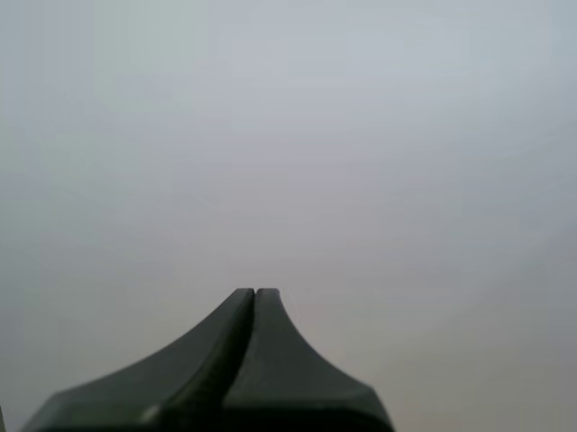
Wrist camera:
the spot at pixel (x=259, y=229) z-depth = 450 mm.
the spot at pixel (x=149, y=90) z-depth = 426 mm.
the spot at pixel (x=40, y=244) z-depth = 461 mm.
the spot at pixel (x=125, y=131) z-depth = 435 mm.
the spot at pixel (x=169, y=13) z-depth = 411 mm.
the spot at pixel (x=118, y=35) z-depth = 417 mm.
